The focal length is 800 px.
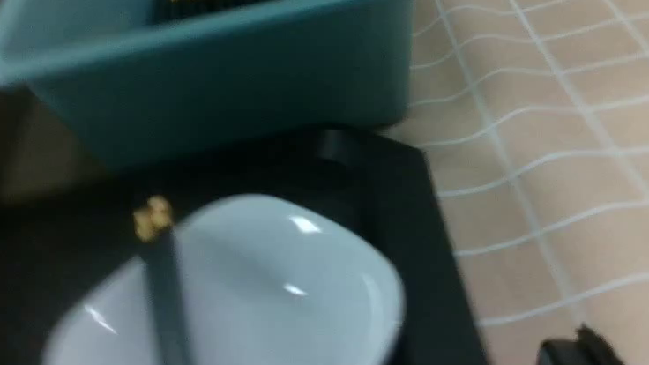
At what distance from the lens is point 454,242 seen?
1.121ft

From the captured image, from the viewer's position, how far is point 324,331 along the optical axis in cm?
30.3

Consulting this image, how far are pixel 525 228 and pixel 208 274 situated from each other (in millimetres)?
135

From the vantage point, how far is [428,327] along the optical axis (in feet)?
0.918

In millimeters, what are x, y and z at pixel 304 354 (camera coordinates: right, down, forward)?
(-8, 66, 305)

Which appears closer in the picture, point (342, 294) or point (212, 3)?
point (342, 294)

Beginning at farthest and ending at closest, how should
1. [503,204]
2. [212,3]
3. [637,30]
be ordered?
[212,3]
[637,30]
[503,204]

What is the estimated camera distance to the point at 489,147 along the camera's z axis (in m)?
0.386

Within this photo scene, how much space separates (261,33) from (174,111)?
0.067 metres

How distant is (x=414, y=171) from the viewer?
1.123 ft

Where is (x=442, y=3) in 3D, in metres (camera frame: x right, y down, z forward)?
(0.076, -0.116, 0.517)

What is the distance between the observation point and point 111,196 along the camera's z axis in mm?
423

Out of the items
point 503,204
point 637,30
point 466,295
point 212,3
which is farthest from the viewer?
point 212,3

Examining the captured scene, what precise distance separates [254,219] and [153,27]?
281mm

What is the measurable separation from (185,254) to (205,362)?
0.162 ft

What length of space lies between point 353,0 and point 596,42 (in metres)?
0.164

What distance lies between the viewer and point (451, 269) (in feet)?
0.978

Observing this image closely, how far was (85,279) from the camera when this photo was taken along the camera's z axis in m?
0.385

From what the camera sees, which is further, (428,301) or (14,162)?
(14,162)

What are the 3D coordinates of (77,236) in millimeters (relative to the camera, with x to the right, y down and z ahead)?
(-126, 28, 412)

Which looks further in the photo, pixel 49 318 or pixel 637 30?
pixel 637 30

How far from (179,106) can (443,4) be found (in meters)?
0.206

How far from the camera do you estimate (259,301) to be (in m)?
0.329
